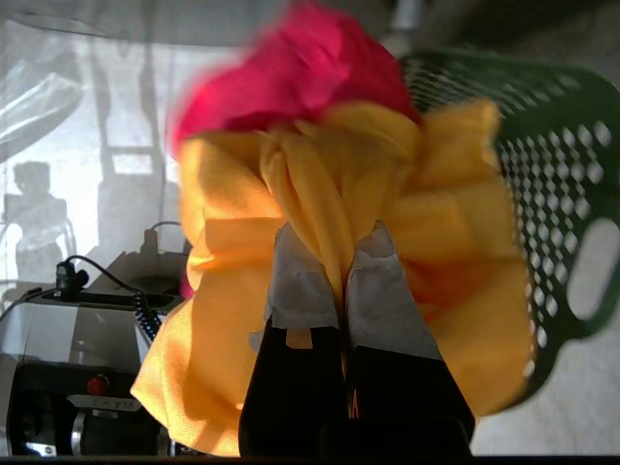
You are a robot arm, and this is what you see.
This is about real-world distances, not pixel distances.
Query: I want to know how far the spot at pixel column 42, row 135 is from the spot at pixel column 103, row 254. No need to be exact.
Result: They're about 27 cm apart.
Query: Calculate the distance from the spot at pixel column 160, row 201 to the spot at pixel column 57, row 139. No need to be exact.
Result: 25 cm or so.
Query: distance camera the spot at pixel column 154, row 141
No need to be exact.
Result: Estimated at 80 cm.
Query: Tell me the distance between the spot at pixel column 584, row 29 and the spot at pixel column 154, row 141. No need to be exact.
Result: 77 cm or so.
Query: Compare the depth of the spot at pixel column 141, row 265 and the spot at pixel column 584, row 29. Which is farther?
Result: Looks like the spot at pixel column 141, row 265.
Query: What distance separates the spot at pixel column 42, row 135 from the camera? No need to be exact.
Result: Around 82 cm.
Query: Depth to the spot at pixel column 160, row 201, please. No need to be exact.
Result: 82 cm, roughly.
